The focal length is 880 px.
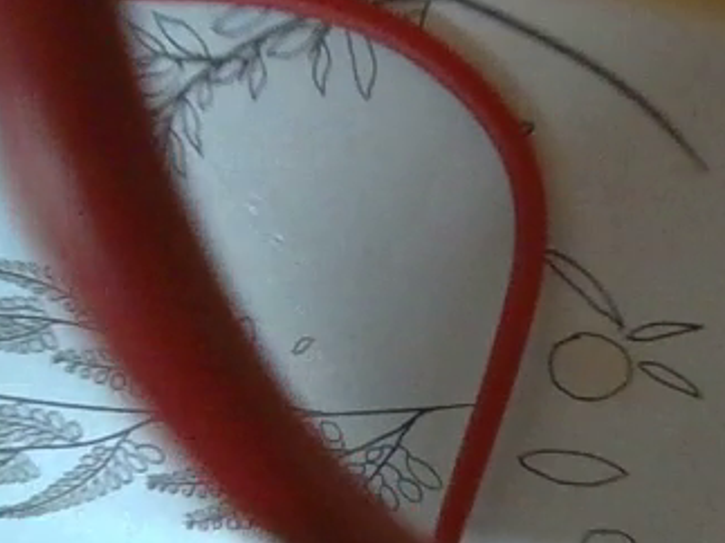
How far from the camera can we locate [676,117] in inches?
3.05

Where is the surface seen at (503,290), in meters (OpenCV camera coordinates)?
(0.014, 0.002, 0.089)

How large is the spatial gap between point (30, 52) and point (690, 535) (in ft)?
0.28

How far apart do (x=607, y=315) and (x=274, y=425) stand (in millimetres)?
40

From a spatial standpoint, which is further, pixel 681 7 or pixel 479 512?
pixel 479 512

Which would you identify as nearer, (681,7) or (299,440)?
(681,7)

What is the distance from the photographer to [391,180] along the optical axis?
0.292 feet

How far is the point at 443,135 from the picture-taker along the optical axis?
8.6 cm

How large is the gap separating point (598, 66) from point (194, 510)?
0.07 meters

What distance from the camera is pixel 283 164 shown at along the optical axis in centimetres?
9.2

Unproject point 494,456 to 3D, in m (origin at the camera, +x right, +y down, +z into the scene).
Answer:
(0.015, 0.020, 0.095)

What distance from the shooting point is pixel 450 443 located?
0.10 meters

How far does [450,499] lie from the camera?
0.10 metres

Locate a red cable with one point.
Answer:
(75, 162)

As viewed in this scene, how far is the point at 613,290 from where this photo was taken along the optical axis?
0.278 feet

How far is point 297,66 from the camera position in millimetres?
88

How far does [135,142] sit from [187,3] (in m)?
0.02
